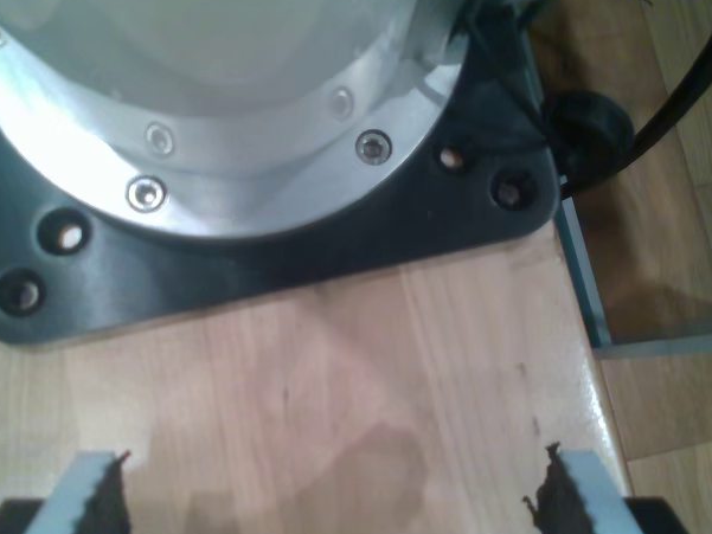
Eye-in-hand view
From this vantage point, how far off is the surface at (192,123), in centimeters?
about 10.8 cm
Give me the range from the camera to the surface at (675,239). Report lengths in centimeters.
about 93.6 cm
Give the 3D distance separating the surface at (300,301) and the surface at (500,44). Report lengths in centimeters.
about 8.0 cm
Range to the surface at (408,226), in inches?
about 6.8 in
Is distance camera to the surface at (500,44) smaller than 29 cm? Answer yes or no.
yes
